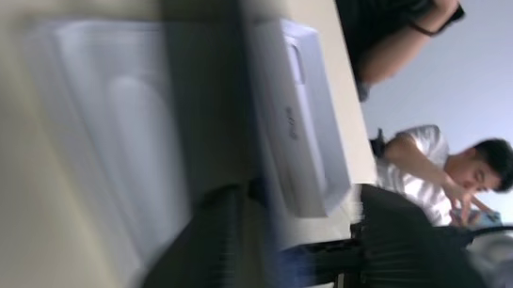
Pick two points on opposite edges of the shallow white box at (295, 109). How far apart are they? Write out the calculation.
Real span ≈ 17.1 cm
Edge pixels: (276, 20), (320, 217)
Span in the image = √((320 − 276)² + (217 − 20)²) = 202 px
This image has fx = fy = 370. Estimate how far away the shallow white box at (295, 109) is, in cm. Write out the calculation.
Depth = focal length × real span / span in the image = 370 × 17.1 / 202 = 31.3 cm
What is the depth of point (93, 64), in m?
0.16
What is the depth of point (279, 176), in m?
0.30
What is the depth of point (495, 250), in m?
0.27
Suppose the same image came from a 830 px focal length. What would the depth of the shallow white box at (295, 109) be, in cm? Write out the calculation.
Depth = focal length × real span / span in the image = 830 × 17.1 / 202 = 70.3 cm
